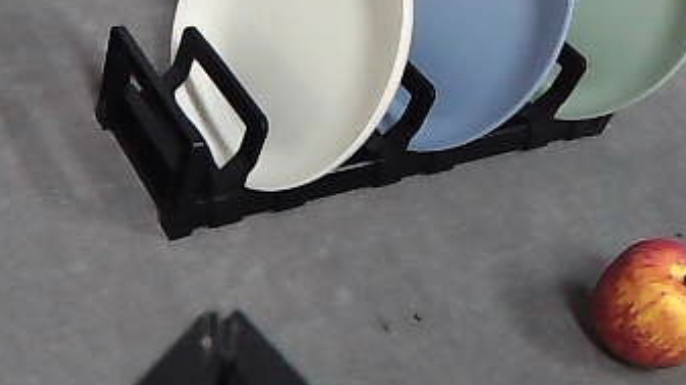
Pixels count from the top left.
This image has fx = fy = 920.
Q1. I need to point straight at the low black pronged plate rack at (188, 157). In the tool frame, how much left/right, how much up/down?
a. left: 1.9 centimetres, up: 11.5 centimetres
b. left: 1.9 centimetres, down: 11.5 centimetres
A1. b

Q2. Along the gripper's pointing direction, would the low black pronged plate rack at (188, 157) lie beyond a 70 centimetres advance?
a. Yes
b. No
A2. b

